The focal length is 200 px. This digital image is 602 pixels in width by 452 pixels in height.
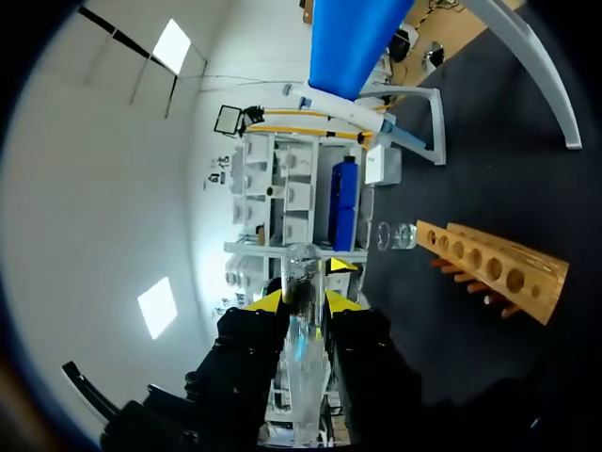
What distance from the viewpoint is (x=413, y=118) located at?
0.400 metres

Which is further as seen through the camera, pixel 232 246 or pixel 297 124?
pixel 297 124

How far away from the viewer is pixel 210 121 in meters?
2.213

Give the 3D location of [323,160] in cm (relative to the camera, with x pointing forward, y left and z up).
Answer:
(231.1, -21.5, 71.0)

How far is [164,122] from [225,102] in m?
0.891

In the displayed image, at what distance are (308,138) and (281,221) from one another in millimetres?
1014

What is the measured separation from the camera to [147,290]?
1554mm

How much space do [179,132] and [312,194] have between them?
1.893 metres

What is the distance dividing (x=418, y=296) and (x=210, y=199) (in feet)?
8.351

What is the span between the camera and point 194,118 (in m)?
2.200

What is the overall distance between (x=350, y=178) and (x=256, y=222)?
102.2 centimetres

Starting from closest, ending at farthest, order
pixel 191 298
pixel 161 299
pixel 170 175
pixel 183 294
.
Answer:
1. pixel 161 299
2. pixel 170 175
3. pixel 183 294
4. pixel 191 298

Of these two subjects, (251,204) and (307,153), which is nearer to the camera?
(307,153)

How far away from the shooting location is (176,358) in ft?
6.001

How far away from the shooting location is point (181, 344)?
203.5 cm

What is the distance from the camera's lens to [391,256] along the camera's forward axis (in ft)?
1.749

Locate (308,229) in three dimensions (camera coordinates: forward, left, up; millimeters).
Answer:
(1928, -28, -92)

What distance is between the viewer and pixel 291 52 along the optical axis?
80.32 inches

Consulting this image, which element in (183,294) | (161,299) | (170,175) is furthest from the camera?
(183,294)

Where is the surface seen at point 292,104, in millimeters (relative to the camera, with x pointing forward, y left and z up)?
(2174, 163, 1437)

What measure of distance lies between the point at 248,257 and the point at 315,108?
84.06 inches

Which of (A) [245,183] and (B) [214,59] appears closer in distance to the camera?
(A) [245,183]

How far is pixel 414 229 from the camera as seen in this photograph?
408mm
